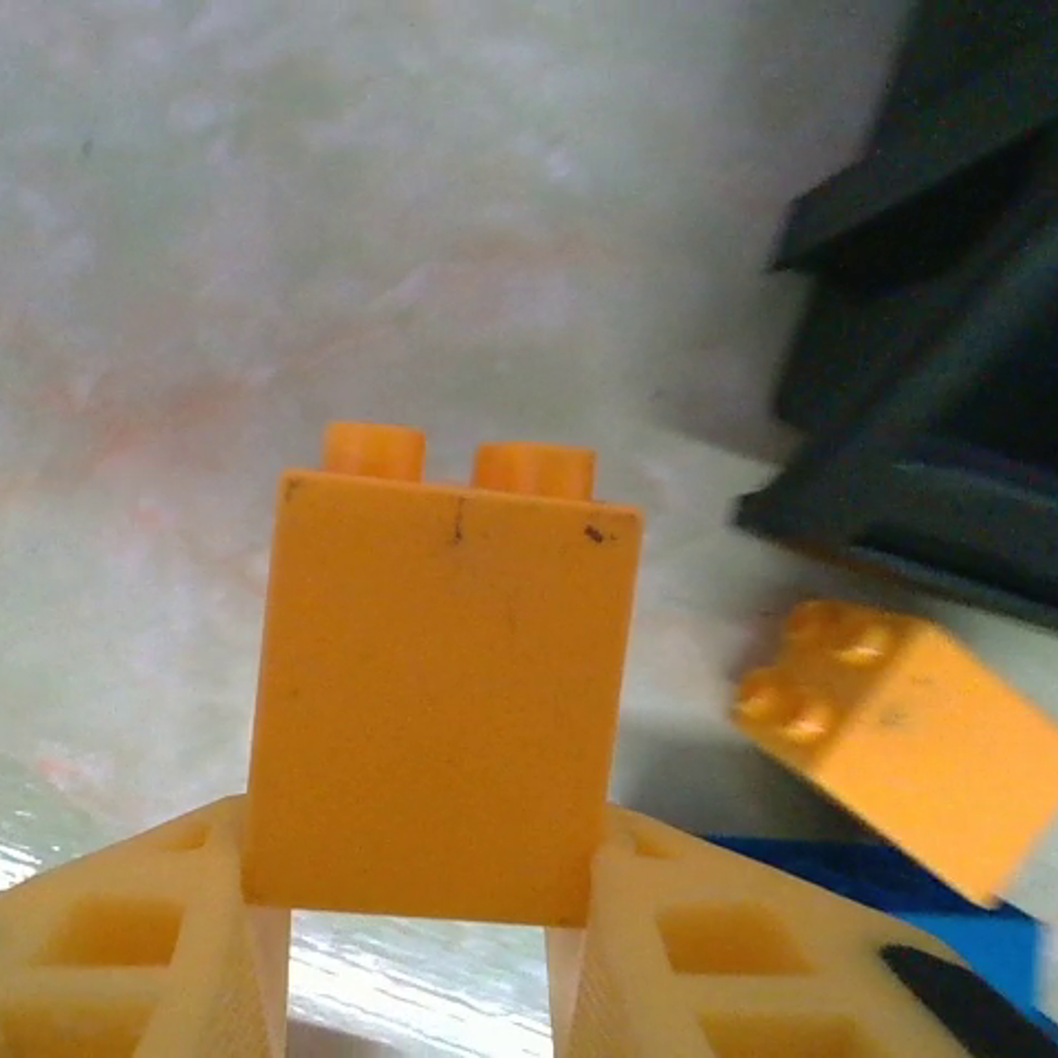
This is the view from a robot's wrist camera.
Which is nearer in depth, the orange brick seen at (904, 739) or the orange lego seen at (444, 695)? orange lego
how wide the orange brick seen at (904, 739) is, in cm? 3.2
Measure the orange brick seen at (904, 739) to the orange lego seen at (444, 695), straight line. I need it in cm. 10.1
